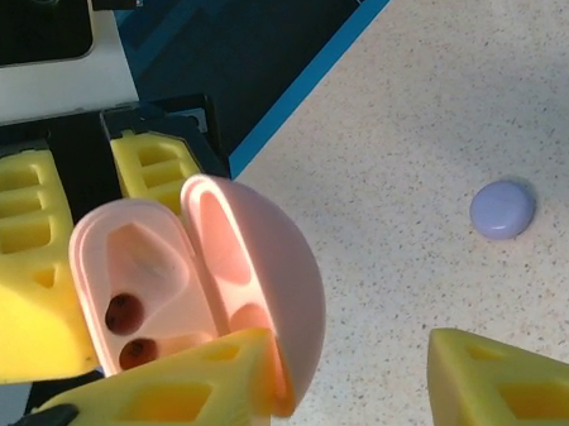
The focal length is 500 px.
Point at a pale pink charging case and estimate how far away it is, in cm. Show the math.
Position in the image: (166, 286)
Edges: (70, 254), (323, 313)
Apparent size = sqrt((323 - 70)**2 + (313 - 254)**2) = 260 px
Physical size ~ 4.7 cm
Distance = focal length * physical size / apparent size = 500 * 4.7 / 260 = 9.0 cm
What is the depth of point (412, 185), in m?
0.481
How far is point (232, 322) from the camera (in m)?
0.096
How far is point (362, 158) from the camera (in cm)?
54.9
